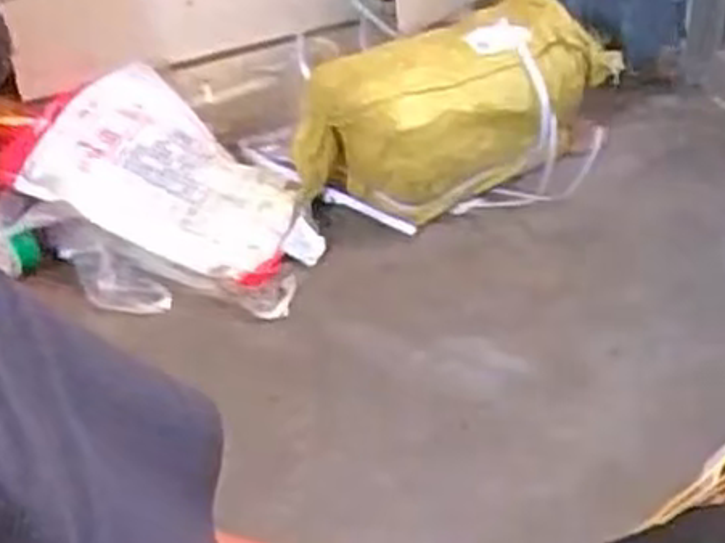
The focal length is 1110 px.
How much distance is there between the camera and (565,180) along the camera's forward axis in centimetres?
144.4

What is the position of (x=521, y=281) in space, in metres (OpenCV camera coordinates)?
(0.195, 0.013, 1.338)

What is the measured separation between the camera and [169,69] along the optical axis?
4.705ft

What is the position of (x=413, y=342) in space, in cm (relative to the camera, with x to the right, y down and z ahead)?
(6.0, 8.1, 125.9)

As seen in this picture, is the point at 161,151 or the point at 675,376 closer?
the point at 675,376

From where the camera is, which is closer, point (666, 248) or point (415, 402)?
point (415, 402)

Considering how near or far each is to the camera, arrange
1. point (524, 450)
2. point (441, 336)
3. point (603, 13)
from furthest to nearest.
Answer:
point (603, 13) → point (441, 336) → point (524, 450)

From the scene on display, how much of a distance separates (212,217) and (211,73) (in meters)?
0.234

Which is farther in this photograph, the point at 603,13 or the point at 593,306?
the point at 603,13

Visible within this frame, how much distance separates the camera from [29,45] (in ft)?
4.505

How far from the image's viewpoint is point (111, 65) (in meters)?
1.391

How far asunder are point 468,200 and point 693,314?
32.0cm

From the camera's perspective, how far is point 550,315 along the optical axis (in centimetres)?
128.8

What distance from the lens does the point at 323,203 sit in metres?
1.406

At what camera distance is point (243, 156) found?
1.472 m

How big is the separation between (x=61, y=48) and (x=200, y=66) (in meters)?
0.168

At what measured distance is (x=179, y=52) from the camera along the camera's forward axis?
142.5 centimetres

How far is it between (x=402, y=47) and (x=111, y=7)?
352mm

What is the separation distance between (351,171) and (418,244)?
124mm

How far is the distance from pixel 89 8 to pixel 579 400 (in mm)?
743

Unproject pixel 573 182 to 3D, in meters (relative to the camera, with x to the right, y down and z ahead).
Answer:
(0.278, -0.117, 1.434)

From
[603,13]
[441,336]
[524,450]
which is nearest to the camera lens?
[524,450]

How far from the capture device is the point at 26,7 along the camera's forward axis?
136.1 centimetres
